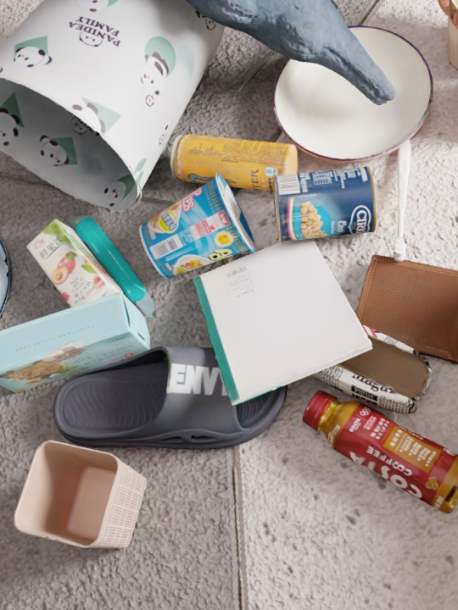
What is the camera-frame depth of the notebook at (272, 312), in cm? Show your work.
Opposite edges: (215, 355), (349, 301)
Physical size across the view ≈ 15.5 cm
Apparent size = √((349 − 215)² + (355 − 301)²) = 144 px
Focal length ≈ 780 px
Distance = focal length × physical size / apparent size = 780 × 15.5 / 144 = 84.0 cm
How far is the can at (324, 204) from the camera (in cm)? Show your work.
Opposite edges: (275, 208), (375, 199)
Physical size across the view ≈ 11.3 cm
Apparent size = √((375 − 275)² + (208 − 199)²) = 100 px
Distance = focal length × physical size / apparent size = 780 × 11.3 / 100 = 88.1 cm
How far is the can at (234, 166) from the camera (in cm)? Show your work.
Opposite edges: (170, 157), (297, 170)
Physical size across the view ≈ 15.3 cm
Apparent size = √((297 − 170)² + (170 − 157)²) = 128 px
Distance = focal length × physical size / apparent size = 780 × 15.3 / 128 = 93.2 cm
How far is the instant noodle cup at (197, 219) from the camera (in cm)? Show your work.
Opposite edges: (147, 256), (241, 209)
Physical size across the view ≈ 12.0 cm
Apparent size = √((241 − 147)² + (256 − 209)²) = 105 px
Distance = focal length × physical size / apparent size = 780 × 12.0 / 105 = 89.1 cm
